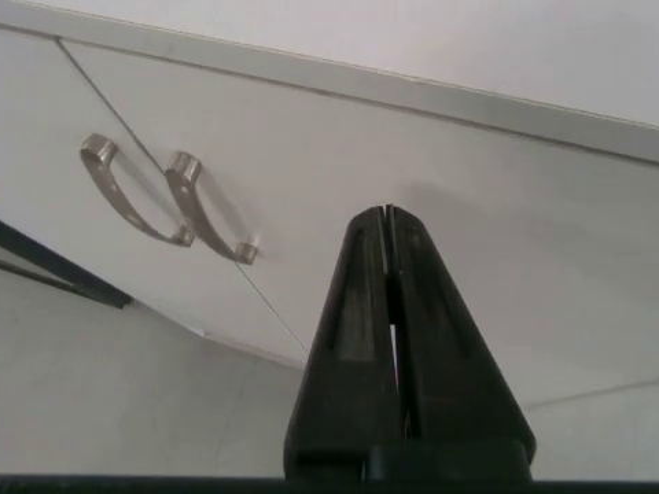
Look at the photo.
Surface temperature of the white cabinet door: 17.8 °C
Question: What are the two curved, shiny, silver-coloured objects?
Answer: Cabinet handles

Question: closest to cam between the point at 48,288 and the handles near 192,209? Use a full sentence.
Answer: Checking the point at 48,288 against the handles near 192,209, the one with less depth is the handles near 192,209.

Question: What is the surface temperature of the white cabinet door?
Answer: 17.8 °C

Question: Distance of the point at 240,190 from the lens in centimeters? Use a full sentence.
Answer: From where the picture was taken, the point at 240,190 is about 29.8 cm away.

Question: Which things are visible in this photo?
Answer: The photo shows white cabinet doors, two metal handles, a light grey floor, a dark bar at the left and a black gripper.

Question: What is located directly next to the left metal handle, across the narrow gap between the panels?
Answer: Another metal handle is next to it, on the adjoining panel.

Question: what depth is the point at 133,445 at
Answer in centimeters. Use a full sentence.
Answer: The z-distance from the camera to the point at 133,445 is 85.7 cm.

